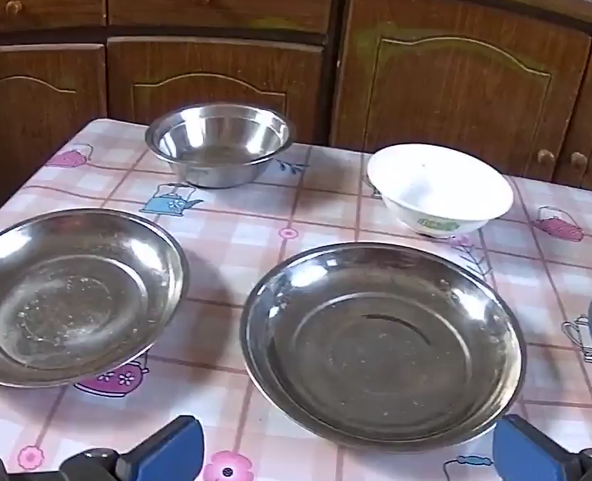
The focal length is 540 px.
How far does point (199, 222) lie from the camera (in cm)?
54.8

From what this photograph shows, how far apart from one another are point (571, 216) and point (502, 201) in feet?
0.544

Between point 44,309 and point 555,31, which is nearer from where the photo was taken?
point 44,309

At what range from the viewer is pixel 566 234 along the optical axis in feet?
1.923

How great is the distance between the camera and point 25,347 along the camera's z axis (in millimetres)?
388

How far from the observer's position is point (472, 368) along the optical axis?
1.301 ft

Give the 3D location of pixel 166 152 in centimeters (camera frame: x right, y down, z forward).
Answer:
(-15.2, -10.5, 61.0)

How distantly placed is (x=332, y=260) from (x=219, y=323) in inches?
4.49

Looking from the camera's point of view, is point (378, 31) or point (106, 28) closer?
point (378, 31)

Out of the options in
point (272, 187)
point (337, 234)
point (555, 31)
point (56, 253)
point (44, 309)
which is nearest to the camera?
point (44, 309)

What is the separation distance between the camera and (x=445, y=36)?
0.758 m

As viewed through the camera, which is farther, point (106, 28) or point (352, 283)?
point (106, 28)

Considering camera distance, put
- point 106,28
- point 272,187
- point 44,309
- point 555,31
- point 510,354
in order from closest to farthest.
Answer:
point 510,354 → point 44,309 → point 272,187 → point 555,31 → point 106,28

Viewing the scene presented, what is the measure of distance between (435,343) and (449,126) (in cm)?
51.3

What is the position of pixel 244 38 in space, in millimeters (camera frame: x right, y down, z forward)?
(-89, -332, 828)

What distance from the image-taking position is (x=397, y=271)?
0.472 m

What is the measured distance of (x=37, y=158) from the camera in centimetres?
98.7

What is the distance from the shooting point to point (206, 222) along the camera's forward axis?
0.549 meters

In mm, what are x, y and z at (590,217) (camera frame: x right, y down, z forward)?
(385, -38, 628)

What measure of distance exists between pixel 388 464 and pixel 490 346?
5.43 inches

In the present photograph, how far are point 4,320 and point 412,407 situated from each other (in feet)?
1.131

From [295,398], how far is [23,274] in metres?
0.287

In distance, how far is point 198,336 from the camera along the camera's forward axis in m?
0.418
